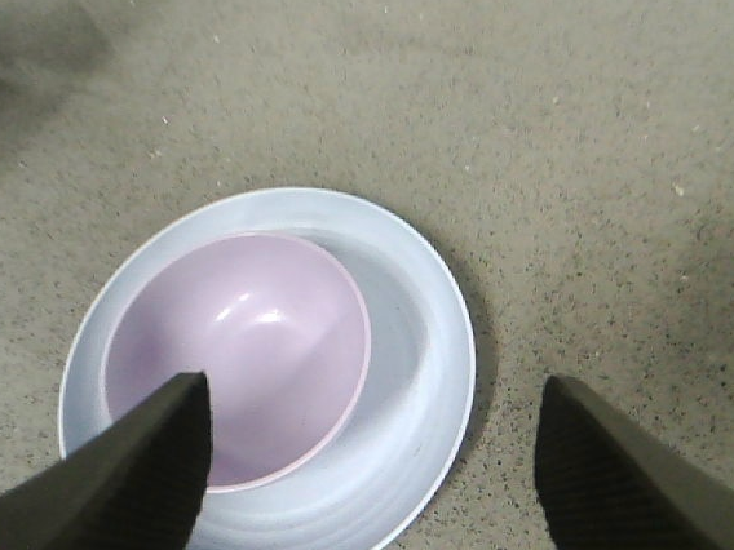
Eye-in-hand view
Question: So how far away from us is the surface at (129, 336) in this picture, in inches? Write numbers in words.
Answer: thirteen inches

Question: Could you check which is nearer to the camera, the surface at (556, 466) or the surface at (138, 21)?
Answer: the surface at (556, 466)

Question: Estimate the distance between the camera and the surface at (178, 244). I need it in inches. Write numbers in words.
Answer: sixteen inches

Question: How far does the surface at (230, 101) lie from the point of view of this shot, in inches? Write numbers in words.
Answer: nineteen inches

